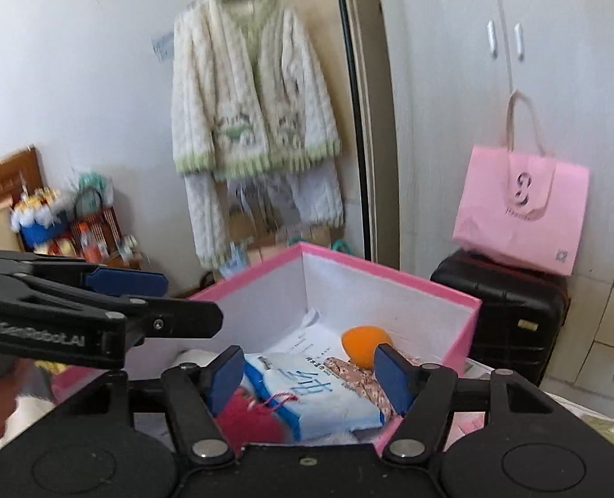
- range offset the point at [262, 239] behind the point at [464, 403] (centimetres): 124
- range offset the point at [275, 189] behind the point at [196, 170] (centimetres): 51
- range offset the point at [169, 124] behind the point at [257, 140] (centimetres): 40
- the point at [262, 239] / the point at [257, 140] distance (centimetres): 45
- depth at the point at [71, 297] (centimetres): 11
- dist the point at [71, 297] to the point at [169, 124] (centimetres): 151
